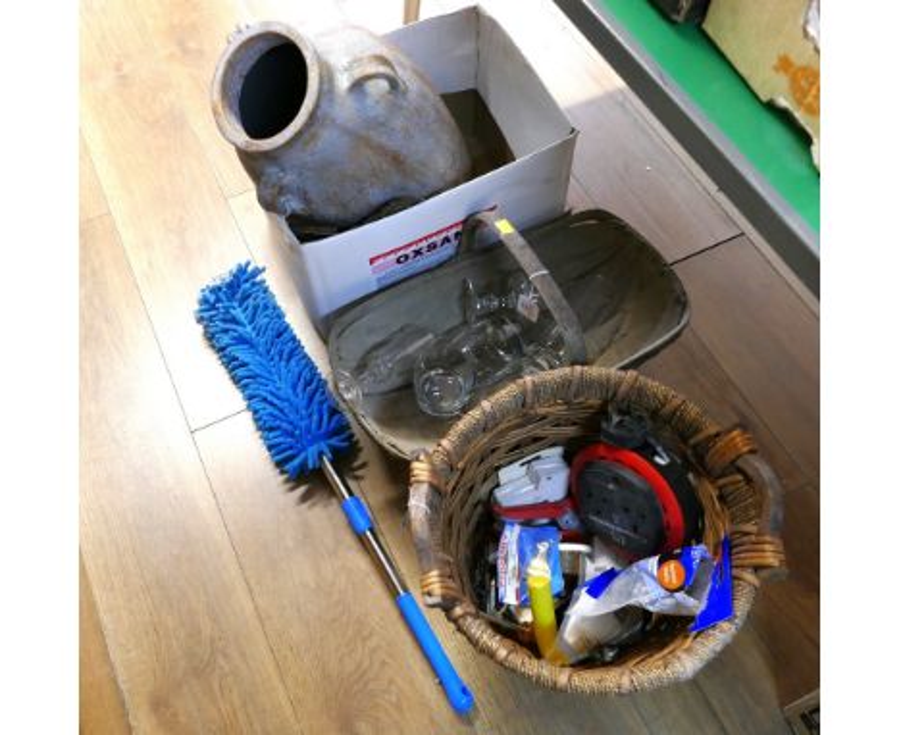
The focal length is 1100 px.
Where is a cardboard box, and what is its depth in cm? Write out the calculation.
Position in the image: (443, 212)
Edge pixels: (320, 328), (528, 66)
Size in the image = sqrt((528 - 320)**2 + (328 - 66)**2) = 335 px
Physical size ~ 50.3 cm
Distance from the camera = focal length * physical size / size in the image = 1100 * 50.3 / 335 = 165.2 cm
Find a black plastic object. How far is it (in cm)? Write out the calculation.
Position in the image: (634, 487)
Edge pixels: (599, 428), (674, 549)
Size in the image = sqrt((674 - 599)**2 + (549 - 428)**2) = 142 px
Physical size ~ 18.2 cm
Distance from the camera = focal length * physical size / size in the image = 1100 * 18.2 / 142 = 141.0 cm
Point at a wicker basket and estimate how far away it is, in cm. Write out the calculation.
Position in the image: (561, 422)
Edge pixels: (411, 487), (780, 545)
Size in the image = sqrt((780 - 411)**2 + (545 - 487)**2) = 374 px
Physical size ~ 46.8 cm
Distance from the camera = focal length * physical size / size in the image = 1100 * 46.8 / 374 = 137.6 cm
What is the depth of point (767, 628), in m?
1.582
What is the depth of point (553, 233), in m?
1.713
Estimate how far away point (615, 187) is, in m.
1.987
